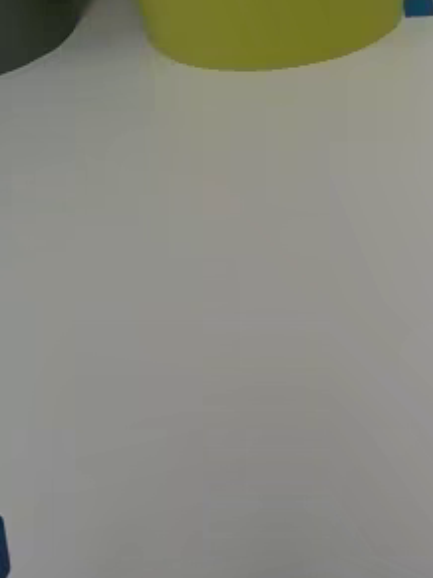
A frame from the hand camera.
how far apart the surface at (183, 485) and the surface at (167, 155)
(Unit: inches) 7.5 inches.
I need to know: is the surface at (161, 193) nearer the camera than the surface at (416, 489) is? Answer yes or no. No.
Compare the depth of the surface at (183, 485) and the surface at (187, 265). Which is farther? The surface at (187, 265).
Does the surface at (294, 233) fall at a range of less than 30 inches from the camera? Answer yes or no. Yes.
How far are the surface at (416, 489) and the surface at (294, 233) from each other? (Unit: inches) 5.0 inches.
